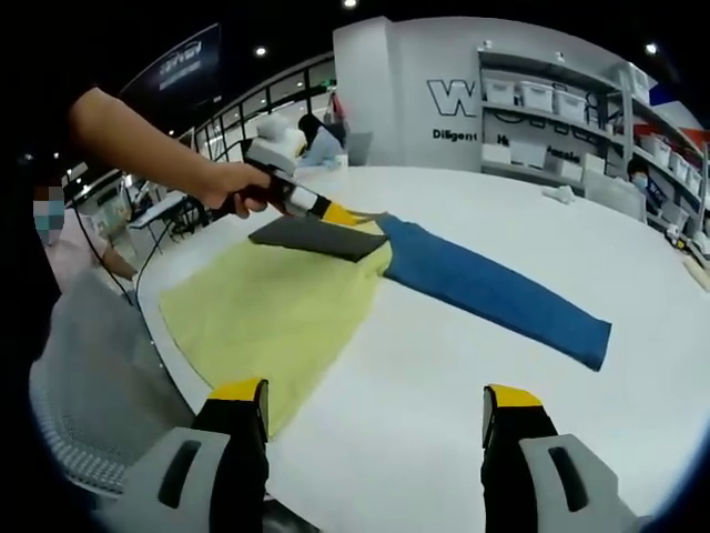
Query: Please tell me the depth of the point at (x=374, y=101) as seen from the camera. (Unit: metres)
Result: 2.10 meters
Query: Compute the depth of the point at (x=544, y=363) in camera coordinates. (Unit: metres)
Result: 0.17 meters
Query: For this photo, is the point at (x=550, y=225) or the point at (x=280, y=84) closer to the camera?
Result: The point at (x=550, y=225)
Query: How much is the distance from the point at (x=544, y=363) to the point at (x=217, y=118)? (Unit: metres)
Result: 6.92 meters
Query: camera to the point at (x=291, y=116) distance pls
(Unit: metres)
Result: 3.37 meters
